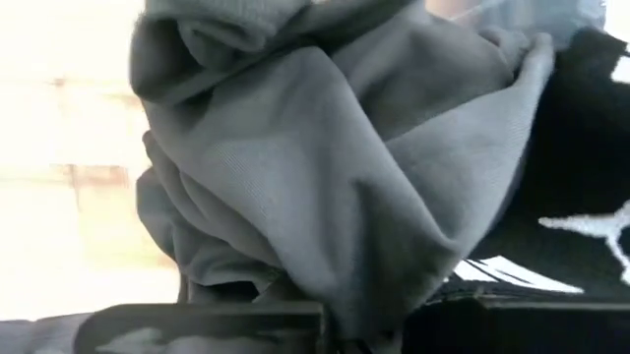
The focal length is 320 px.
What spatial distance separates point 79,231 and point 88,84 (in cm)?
9.4

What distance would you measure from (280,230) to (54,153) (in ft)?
0.597

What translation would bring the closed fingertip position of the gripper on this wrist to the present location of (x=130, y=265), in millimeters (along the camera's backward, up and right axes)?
(-102, -41, -138)

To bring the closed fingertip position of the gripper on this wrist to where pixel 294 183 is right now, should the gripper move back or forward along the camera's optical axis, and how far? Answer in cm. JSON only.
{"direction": "back", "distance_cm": 2.8}

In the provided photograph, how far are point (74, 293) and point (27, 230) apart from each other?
0.050m

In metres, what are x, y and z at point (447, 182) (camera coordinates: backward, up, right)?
(-0.078, -0.001, 0.031)

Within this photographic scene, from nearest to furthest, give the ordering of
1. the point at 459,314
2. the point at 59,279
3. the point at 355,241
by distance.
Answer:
the point at 459,314 → the point at 355,241 → the point at 59,279

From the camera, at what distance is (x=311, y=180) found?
0.081 m

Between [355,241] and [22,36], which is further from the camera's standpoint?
[22,36]

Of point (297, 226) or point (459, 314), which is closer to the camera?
point (459, 314)

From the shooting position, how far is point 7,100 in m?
0.167

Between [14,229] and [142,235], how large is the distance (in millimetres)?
70

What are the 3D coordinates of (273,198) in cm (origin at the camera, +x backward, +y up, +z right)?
(-8.0, -0.5, -1.2)

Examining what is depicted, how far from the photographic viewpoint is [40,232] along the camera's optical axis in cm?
19.6

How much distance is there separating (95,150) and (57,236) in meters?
0.063

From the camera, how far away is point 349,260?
0.245 ft

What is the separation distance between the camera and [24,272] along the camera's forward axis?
0.650ft

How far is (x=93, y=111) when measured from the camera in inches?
7.21

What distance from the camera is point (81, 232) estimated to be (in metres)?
0.203

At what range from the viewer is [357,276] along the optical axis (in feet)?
0.243

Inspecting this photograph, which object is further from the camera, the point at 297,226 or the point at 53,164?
the point at 53,164

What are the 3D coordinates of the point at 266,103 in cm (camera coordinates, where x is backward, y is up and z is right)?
(-9.1, 2.1, -1.6)

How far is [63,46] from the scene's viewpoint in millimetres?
169

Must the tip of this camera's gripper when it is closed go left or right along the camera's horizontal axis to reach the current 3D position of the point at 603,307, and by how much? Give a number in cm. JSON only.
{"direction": "right", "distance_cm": 2.1}

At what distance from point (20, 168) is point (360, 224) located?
0.210m

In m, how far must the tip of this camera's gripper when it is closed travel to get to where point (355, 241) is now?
0.034

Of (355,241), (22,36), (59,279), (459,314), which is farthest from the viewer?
(59,279)
